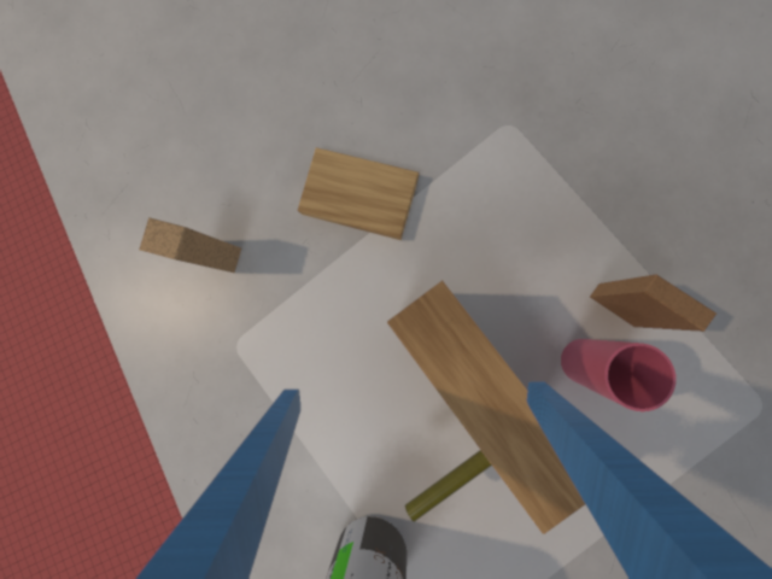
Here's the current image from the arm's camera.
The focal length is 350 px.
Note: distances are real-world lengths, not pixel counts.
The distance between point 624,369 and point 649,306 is 50 millimetres.
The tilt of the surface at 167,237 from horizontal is 0°.
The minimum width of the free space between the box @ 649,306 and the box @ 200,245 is 278 millimetres.
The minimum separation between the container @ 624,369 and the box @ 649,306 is 23 millimetres.
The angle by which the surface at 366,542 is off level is 90°.
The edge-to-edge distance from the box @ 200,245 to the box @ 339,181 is 57 millimetres.
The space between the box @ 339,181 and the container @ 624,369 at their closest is 149 millimetres.
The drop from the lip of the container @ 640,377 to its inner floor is 64 millimetres.
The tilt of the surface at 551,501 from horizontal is 0°.
